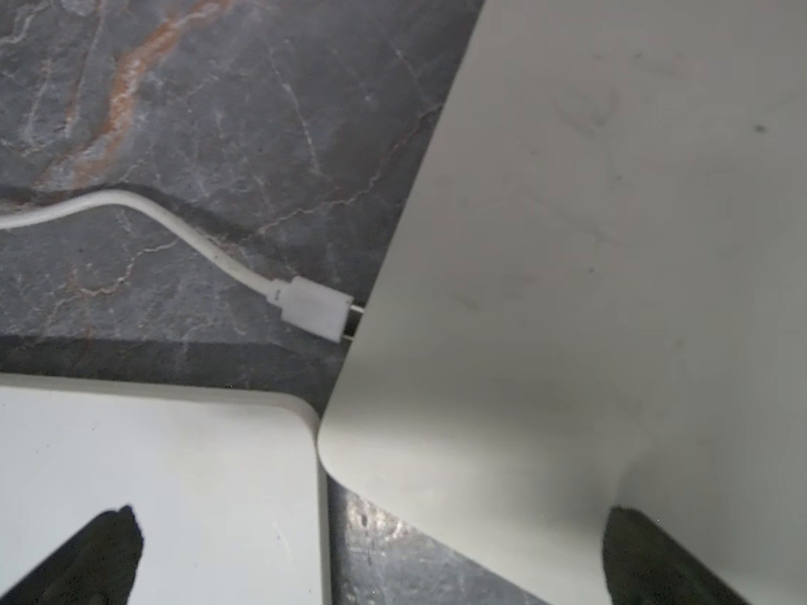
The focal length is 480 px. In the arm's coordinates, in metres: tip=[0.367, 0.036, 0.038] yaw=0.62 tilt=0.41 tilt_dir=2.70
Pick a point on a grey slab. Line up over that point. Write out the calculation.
Grey slab: pixel (743, 201)
Going straight down, the gripper lands at: (391, 486)
Error right in the picture ~ 0.066 m
Error up in the picture ~ 0.061 m
Picture right, in the arm's axes = (cos(yaw), sin(yaw)) = (cos(0.62), sin(0.62)) = (0.814, 0.581)
Picture up, in the arm's axes = (-sin(yaw), cos(yaw)) = (-0.581, 0.814)
Move = error right * picture right + error up * picture up = 0.066 * (0.814, 0.581) + 0.061 * (-0.581, 0.814) = (0.018, 0.088) m
Goal = tip + move = (0.367, 0.036) + (0.018, 0.088) = (0.385, 0.124) m
Length of the move = sqrt(0.018**2 + 0.088**2) = 0.090 m
Lined up before the move (within 0.02 m)? 0.090 >= 0.02, so no
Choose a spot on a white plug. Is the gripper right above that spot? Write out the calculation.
White plug: pixel (312, 307)
Going straight down, the gripper lands at: (391, 486)
Error right in the picture ~ -0.020 m
Error up in the picture ~ 0.038 m
Picture right, in the arm's axes = (cos(yaw), sin(yaw)) = (cos(0.62), sin(0.62)) = (0.814, 0.581)
Picture up, in the arm's axes = (-sin(yaw), cos(yaw)) = (-0.581, 0.814)
Move = error right * picture right + error up * picture up = -0.020 * (0.814, 0.581) + 0.038 * (-0.581, 0.814) = (-0.038, 0.019) m
Goal = tip + move = (0.367, 0.036) + (-0.038, 0.019) = (0.329, 0.055) m
Length of the move = sqrt((-0.038)**2 + 0.019**2) = 0.042 m
Lined up (within 0.02 m)? 0.042 >= 0.02, so no
